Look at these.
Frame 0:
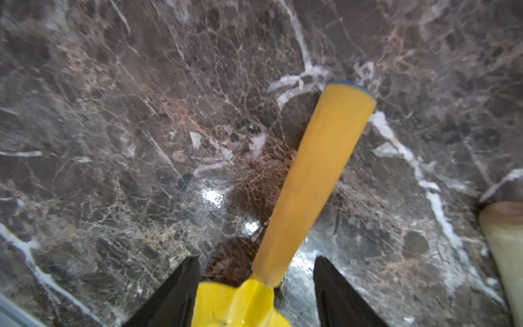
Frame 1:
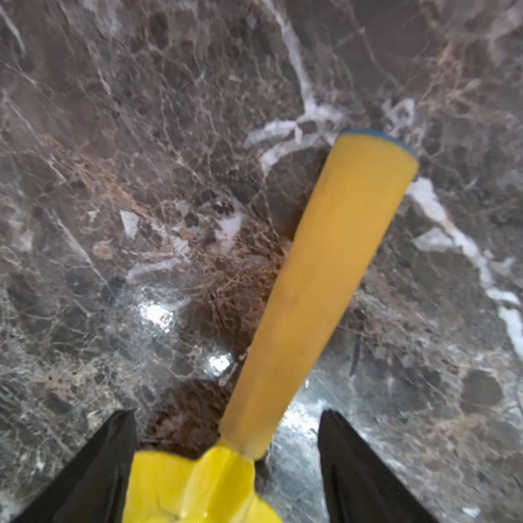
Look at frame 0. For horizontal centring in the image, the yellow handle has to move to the left.
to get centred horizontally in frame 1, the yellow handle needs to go left.
